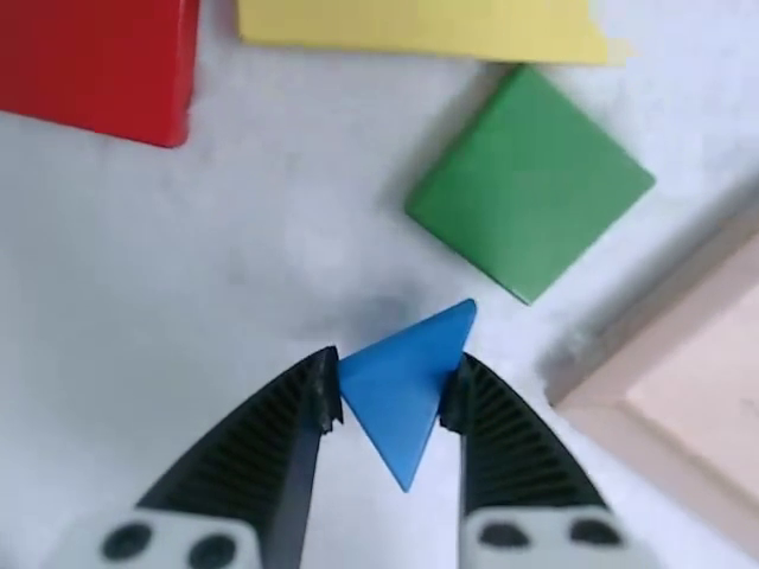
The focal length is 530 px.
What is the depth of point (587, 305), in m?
0.128
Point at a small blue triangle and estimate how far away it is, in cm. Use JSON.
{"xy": [403, 392], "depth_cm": 11.8}
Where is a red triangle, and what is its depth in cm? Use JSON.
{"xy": [95, 59], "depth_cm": 9.7}
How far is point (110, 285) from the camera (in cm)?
12.6
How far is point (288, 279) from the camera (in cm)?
12.5
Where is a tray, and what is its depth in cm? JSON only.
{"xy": [665, 390], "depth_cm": 13.8}
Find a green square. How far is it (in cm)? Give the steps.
Position in the image: (529, 197)
Edge pixels: (463, 256), (589, 119)
Span in pixels = sqrt((589 - 463)^2 + (256 - 119)^2) = 186 px
True span ≈ 3.7 cm
Depth = focal length * true span / span in pixels = 530 * 3.7 / 186 = 10.5 cm
